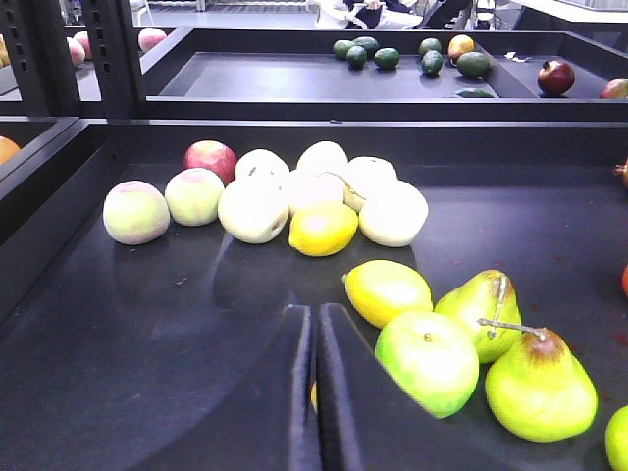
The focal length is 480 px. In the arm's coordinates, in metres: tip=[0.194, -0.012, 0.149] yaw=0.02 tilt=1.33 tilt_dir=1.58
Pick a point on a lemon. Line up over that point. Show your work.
Lemon: pixel (323, 229)
Spot straight below the gripper: below the picture
Offset right in the picture ≈ 0.032 m
Offset up in the picture ≈ 0.373 m
Picture right, in the arm's axes = (cos(yaw), sin(yaw)) = (cos(0.02), sin(0.02)) = (1.000, 0.020)
Picture up, in the arm's axes = (-sin(yaw), cos(yaw)) = (-0.020, 1.000)
Move = offset right × picture right + offset up × picture up = 0.032 × (1.000, 0.020) + 0.373 × (-0.020, 1.000) = (0.025, 0.374) m
New position = tip + move = (0.194, -0.012) + (0.025, 0.374) = (0.219, 0.362) m
Length of the move = √(0.025² + 0.374²) = 0.375 m
Lined up before moving (within 0.02 m)? 0.375 ≥ 0.02, so no
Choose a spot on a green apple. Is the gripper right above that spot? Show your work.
Green apple: pixel (428, 361)
Spot straight below the gripper: below the picture
Offset right in the picture ≈ 0.101 m
Offset up in the picture ≈ 0.155 m
Picture right, in the arm's axes = (cos(yaw), sin(yaw)) = (cos(0.02), sin(0.02)) = (1.000, 0.020)
Picture up, in the arm's axes = (-sin(yaw), cos(yaw)) = (-0.020, 1.000)
Move = offset right × picture right + offset up × picture up = 0.101 × (1.000, 0.020) + 0.155 × (-0.020, 1.000) = (0.098, 0.157) m
New position = tip + move = (0.194, -0.012) + (0.098, 0.157) = (0.292, 0.145) m
Length of the move = √(0.098² + 0.157²) = 0.185 m
Lined up (within 0.02 m)? 0.185 ≥ 0.02, so no
